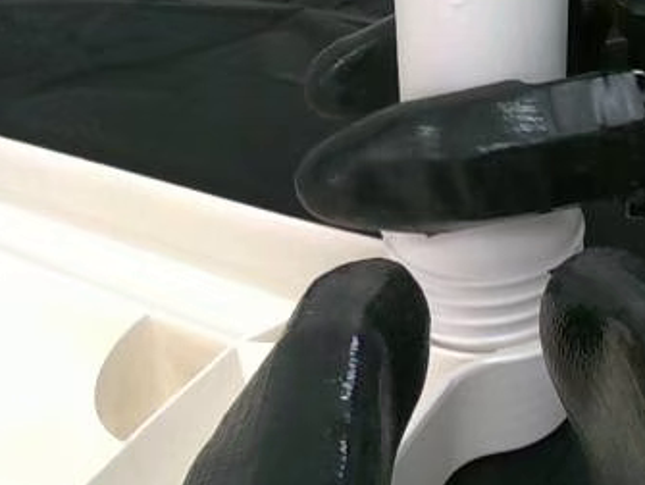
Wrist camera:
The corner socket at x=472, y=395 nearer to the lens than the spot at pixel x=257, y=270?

Yes

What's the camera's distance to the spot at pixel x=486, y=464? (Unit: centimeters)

20.6 centimeters from the camera.

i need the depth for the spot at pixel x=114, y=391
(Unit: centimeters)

21.5 centimeters from the camera.

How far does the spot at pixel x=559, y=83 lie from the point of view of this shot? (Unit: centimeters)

14.7 centimeters or so.

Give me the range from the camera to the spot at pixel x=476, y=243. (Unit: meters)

0.173 meters or so.

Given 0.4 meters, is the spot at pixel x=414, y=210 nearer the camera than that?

Yes

